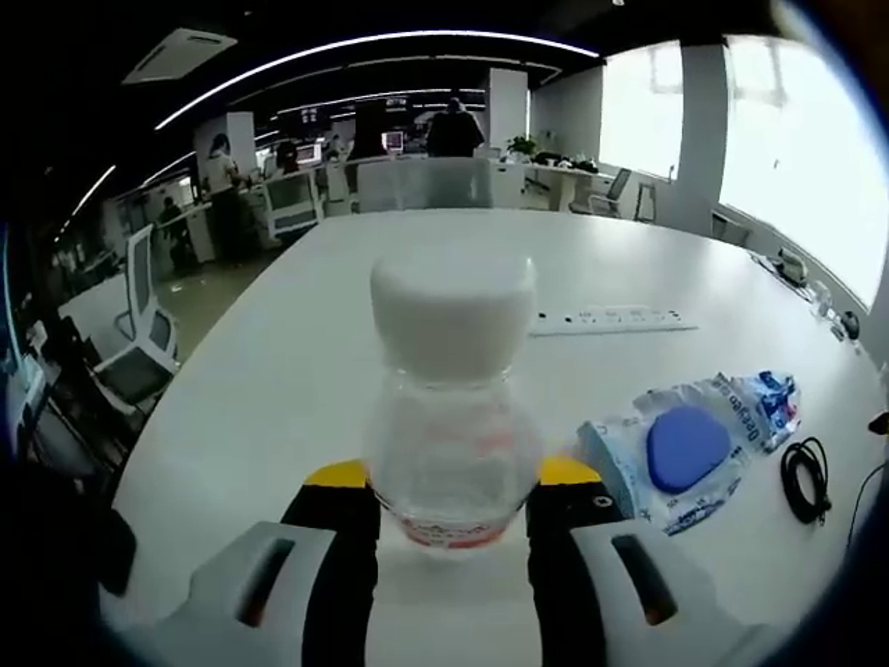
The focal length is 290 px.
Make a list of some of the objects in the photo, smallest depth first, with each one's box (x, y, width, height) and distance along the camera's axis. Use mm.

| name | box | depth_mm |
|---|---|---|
| white power strip | [531, 306, 166, 30] | 341 |
| office chair | [357, 157, 46, 56] | 821 |
| office chair | [397, 157, 95, 53] | 849 |
| office chair | [265, 170, 59, 69] | 1953 |
| office chair | [570, 168, 61, 50] | 2377 |
| green potted plant | [507, 135, 31, 28] | 2940 |

